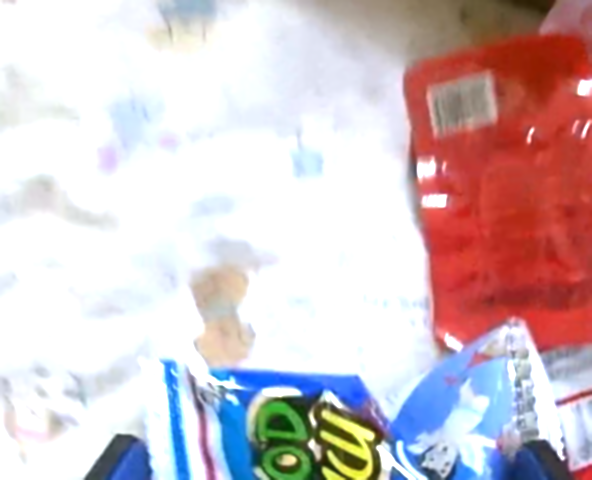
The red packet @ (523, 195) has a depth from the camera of 13.2 centimetres.
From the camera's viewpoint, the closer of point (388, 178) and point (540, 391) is point (540, 391).
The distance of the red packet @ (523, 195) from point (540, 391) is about 5.7 centimetres.
